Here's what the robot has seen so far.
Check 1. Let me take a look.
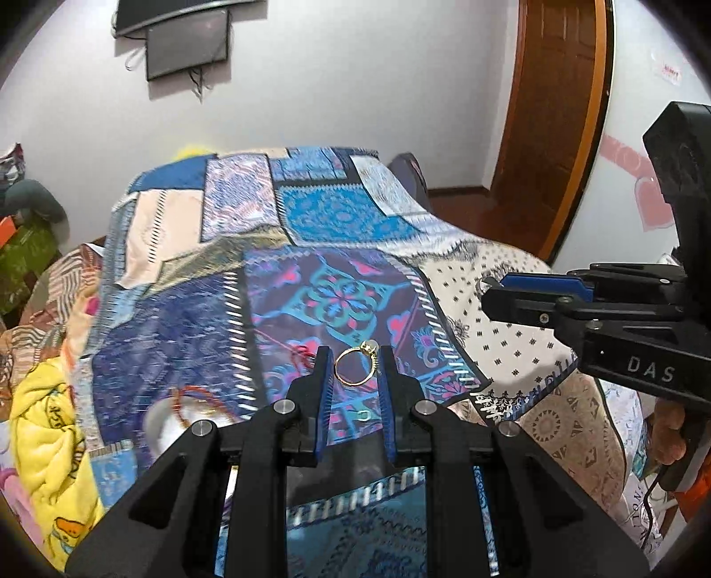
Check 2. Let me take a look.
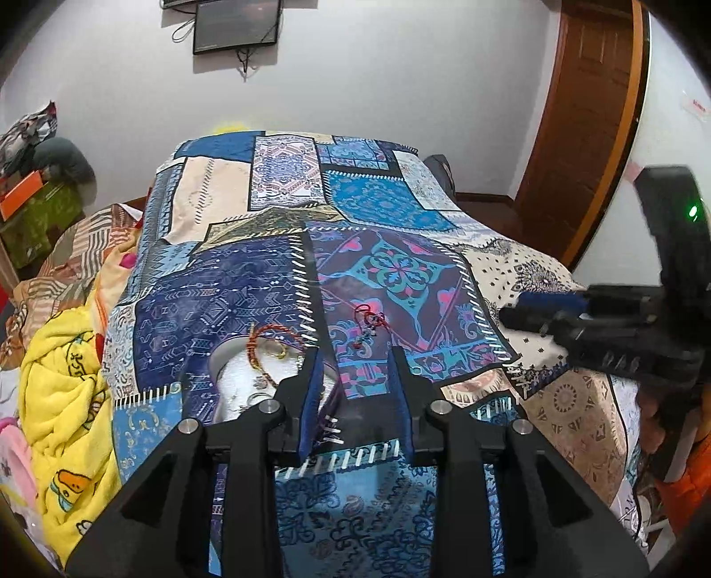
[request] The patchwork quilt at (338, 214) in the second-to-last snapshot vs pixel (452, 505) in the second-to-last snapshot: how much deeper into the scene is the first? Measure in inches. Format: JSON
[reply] {"answer_in": 20.9}
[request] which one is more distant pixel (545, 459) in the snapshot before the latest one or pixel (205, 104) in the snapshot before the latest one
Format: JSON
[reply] {"answer": "pixel (205, 104) in the snapshot before the latest one"}
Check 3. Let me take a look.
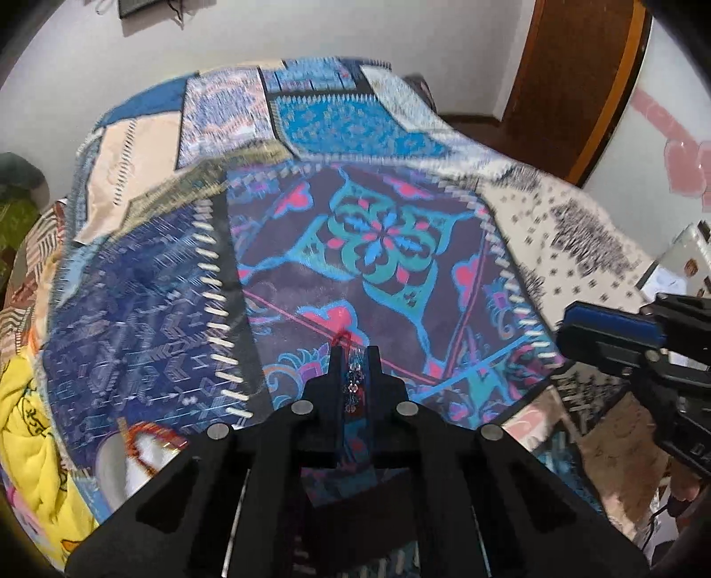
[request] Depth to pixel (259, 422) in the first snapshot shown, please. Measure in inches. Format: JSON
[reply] {"answer_in": 2.8}
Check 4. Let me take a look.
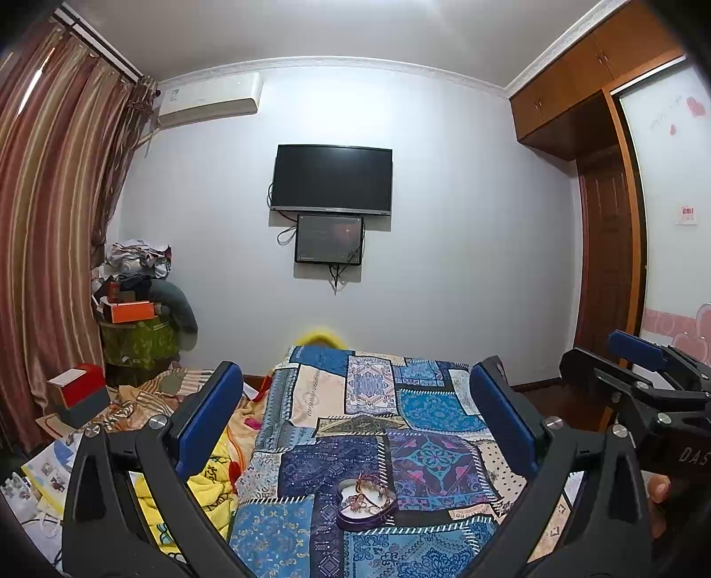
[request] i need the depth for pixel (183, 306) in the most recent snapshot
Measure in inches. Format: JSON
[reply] {"answer_in": 57.8}
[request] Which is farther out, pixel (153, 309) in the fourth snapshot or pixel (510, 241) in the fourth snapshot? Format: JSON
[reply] {"answer": "pixel (510, 241) in the fourth snapshot"}
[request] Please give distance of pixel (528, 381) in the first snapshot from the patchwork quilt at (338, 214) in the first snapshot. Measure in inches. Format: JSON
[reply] {"answer_in": 19.1}
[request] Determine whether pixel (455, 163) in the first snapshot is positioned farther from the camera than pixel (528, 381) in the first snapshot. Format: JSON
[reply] {"answer": true}
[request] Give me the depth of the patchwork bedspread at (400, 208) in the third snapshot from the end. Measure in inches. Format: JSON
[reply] {"answer_in": 23.5}
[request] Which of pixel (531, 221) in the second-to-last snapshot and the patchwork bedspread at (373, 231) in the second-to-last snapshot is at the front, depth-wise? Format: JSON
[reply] {"answer": "patchwork bedspread at (373, 231) in the second-to-last snapshot"}
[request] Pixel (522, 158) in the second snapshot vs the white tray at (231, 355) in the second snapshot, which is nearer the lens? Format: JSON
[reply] {"answer": "white tray at (231, 355) in the second snapshot"}
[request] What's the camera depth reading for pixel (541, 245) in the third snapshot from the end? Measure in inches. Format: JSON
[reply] {"answer_in": 67.6}
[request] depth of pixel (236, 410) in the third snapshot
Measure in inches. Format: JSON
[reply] {"answer_in": 4.7}
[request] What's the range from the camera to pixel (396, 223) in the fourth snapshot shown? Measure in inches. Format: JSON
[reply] {"answer_in": 66.2}
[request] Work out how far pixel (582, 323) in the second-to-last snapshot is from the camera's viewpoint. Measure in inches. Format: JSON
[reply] {"answer_in": 3.6}
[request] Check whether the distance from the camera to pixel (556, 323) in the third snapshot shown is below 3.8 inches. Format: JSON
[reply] {"answer": false}
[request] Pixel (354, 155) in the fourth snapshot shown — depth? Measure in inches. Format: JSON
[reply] {"answer_in": 61.8}
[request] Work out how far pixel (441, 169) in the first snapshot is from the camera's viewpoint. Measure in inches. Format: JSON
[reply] {"answer_in": 70.4}
